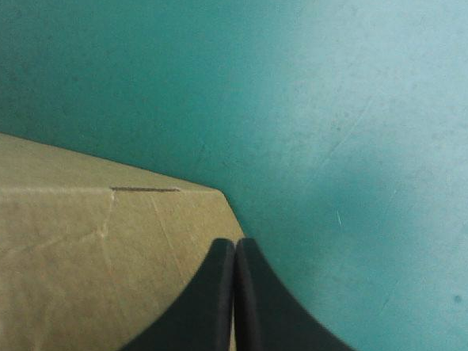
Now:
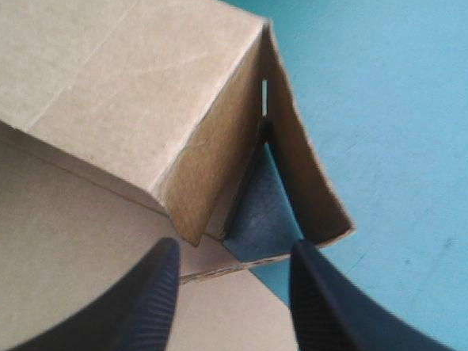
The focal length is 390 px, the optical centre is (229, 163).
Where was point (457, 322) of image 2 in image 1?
out of view
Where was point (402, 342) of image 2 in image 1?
on the gripper
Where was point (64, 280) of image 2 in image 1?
out of view
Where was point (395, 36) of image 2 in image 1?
out of view
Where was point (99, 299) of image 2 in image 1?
on the gripper
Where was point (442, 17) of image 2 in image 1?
out of view
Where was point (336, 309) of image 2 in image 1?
on the gripper
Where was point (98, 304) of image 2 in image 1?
on the gripper
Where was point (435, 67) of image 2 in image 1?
[428, 4]
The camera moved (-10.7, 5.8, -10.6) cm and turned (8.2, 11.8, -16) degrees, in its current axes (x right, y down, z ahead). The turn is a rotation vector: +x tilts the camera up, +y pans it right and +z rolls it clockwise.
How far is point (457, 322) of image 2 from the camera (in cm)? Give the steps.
In image 1: out of view, so can't triangulate
Estimated depth ≈ 32.3 cm
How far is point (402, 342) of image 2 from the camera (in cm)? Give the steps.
In image 1: it moves with the camera, so can't triangulate
Estimated depth ≈ 6.9 cm
